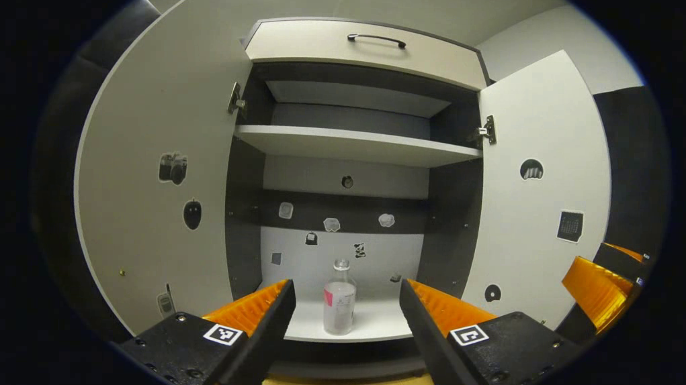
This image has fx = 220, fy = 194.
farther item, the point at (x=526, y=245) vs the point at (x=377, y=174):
the point at (x=377, y=174)
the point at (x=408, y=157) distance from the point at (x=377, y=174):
5.6 inches
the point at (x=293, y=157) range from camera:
23.0 inches
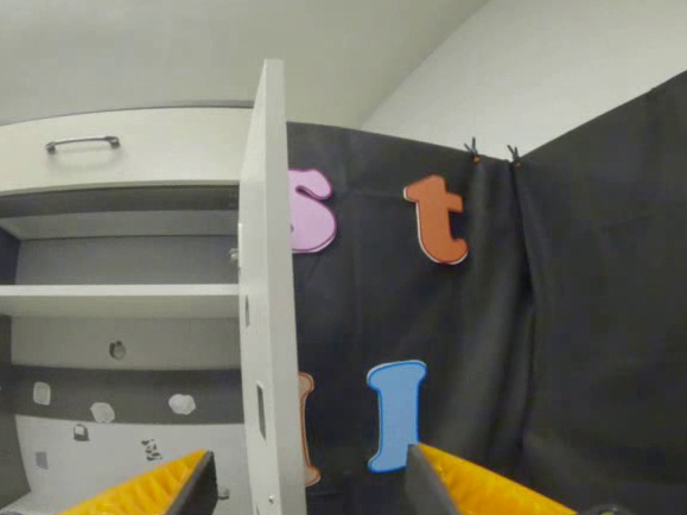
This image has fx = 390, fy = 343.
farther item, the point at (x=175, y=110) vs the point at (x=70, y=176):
the point at (x=175, y=110)
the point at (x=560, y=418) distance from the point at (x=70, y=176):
45.9 inches
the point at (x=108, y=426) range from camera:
22.1 inches
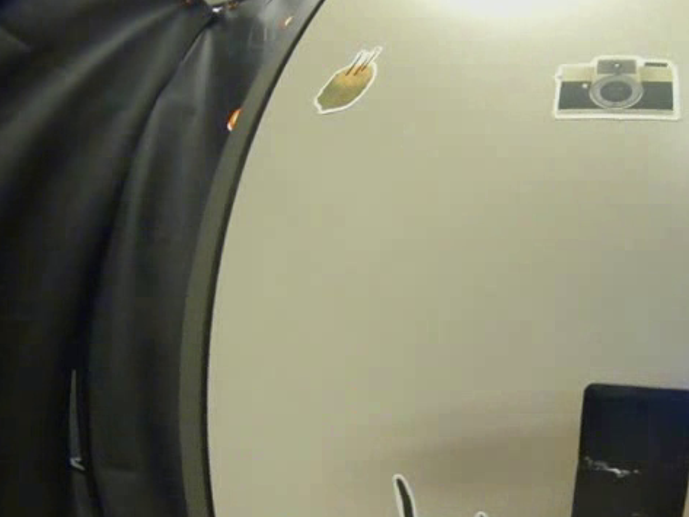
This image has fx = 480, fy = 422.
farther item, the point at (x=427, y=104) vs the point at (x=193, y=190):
the point at (x=193, y=190)
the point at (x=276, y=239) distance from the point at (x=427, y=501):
5.2 inches
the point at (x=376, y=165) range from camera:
7.2 inches
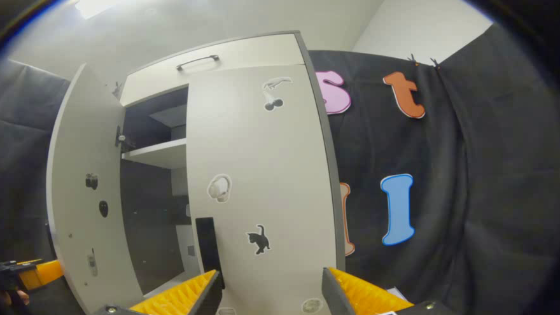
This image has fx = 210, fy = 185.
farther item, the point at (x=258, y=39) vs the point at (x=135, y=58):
the point at (x=135, y=58)
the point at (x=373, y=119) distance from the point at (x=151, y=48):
80.6 inches
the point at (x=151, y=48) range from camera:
57.2 inches
